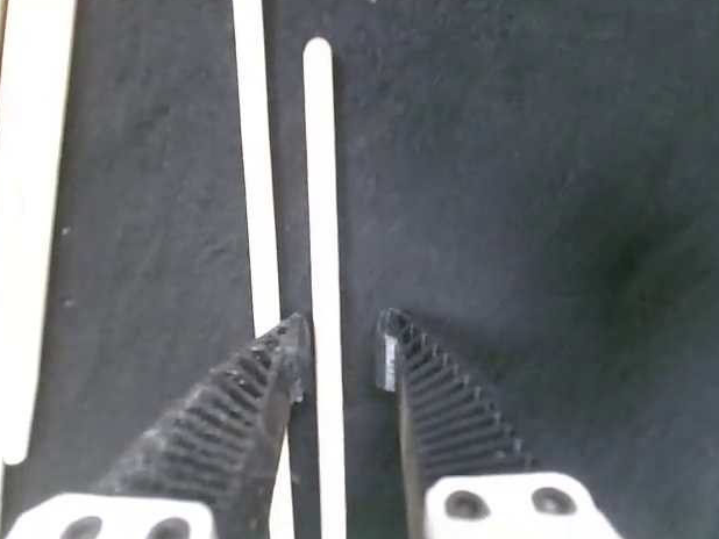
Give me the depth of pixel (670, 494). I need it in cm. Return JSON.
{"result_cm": 15}
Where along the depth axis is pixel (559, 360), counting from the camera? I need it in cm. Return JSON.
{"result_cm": 14}
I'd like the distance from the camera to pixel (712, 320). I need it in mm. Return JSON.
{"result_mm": 142}
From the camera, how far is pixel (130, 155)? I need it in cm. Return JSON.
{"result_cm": 11}
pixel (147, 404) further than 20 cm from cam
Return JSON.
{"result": false}
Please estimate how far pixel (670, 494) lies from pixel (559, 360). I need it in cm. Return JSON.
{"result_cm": 5}
